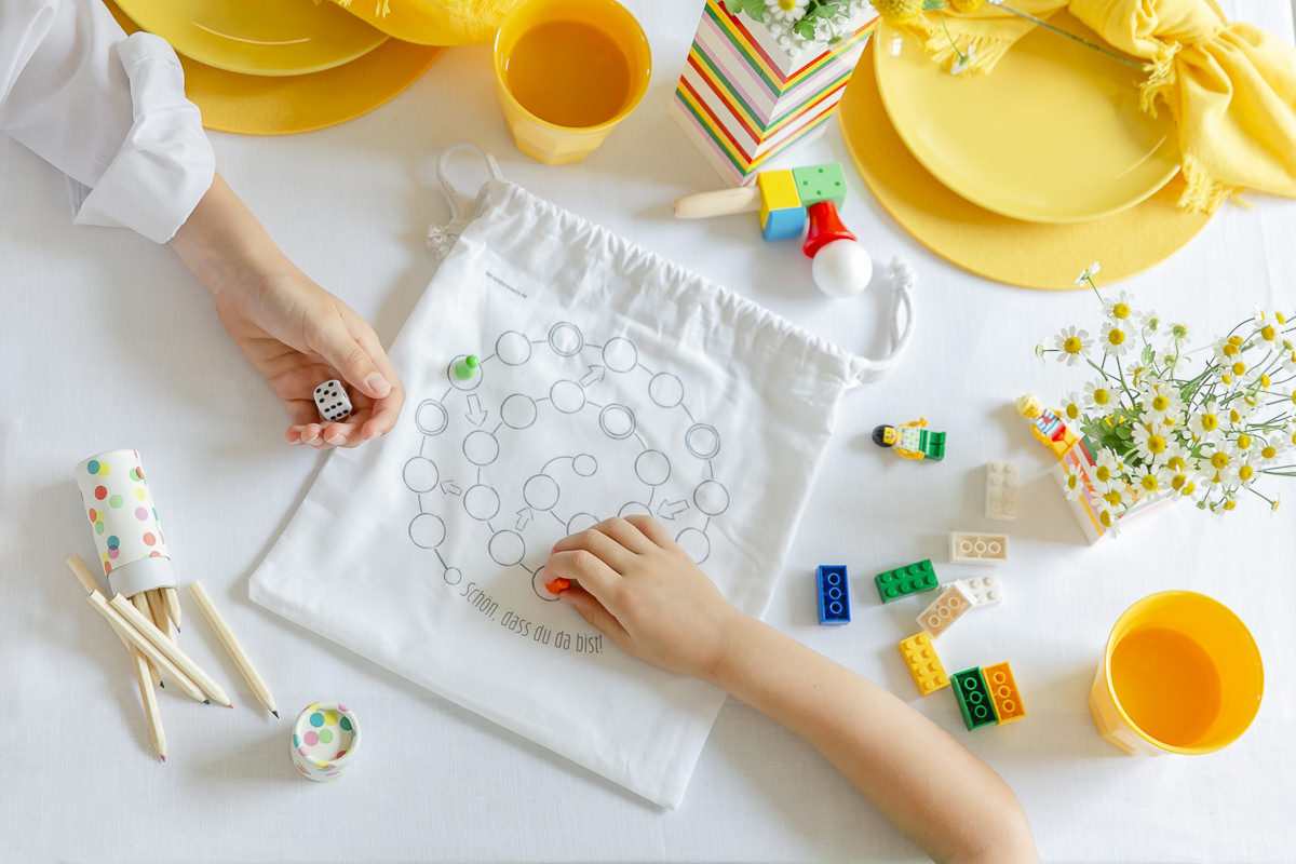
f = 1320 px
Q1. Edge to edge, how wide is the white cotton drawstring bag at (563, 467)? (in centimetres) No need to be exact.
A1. About 26 cm

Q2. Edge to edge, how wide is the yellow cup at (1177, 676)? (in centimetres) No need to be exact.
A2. About 8 cm

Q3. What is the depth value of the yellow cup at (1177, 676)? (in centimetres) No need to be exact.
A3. About 67 cm

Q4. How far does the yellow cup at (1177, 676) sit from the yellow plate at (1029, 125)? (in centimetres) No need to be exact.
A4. About 32 cm

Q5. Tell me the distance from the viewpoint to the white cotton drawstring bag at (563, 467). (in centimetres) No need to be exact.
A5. About 69 cm

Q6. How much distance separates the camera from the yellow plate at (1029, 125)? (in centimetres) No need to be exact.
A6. About 76 cm

